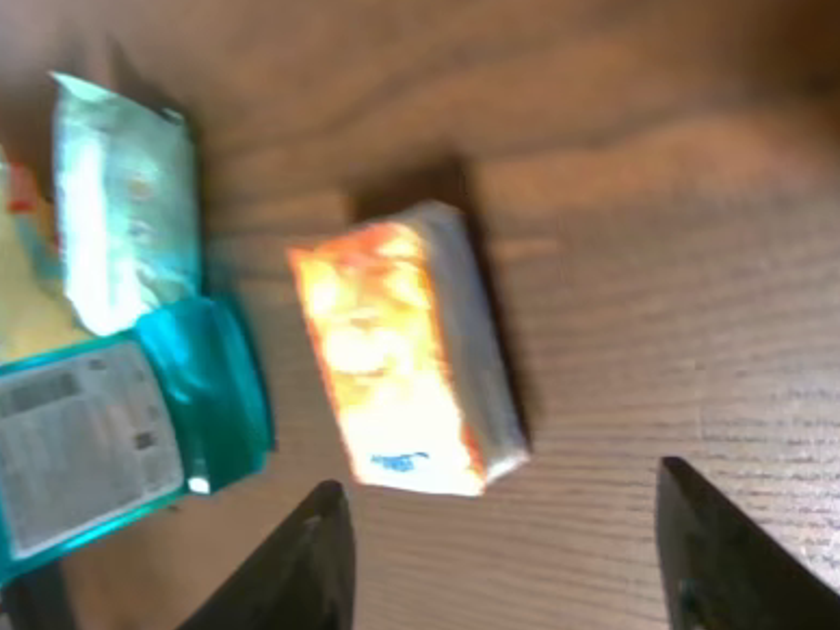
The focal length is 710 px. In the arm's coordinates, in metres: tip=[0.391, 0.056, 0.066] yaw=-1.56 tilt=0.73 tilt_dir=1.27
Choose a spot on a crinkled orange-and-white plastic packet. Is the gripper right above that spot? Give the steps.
Crinkled orange-and-white plastic packet: at (397, 317)
Where the gripper would land: (715, 374)
Error right in the picture ≈ -0.073 m
Error up in the picture ≈ 0.005 m
Picture right, in the arm's axes = (cos(yaw), sin(yaw)) = (cos(-1.56), sin(-1.56)) = (0.011, -1.000)
Picture up, in the arm's axes = (-sin(yaw), cos(yaw)) = (1.000, 0.011)
Move = error right · picture right + error up · picture up = -0.073 · (0.011, -1.000) + 0.005 · (1.000, 0.011) = (0.004, 0.073) m
New position = tip + move = (0.391, 0.056) + (0.004, 0.073) = (0.395, 0.129) m
Distance to move = √(0.004² + 0.073²) = 0.073 m
Lined up (within 0.02 m)? 0.073 ≥ 0.02, so no
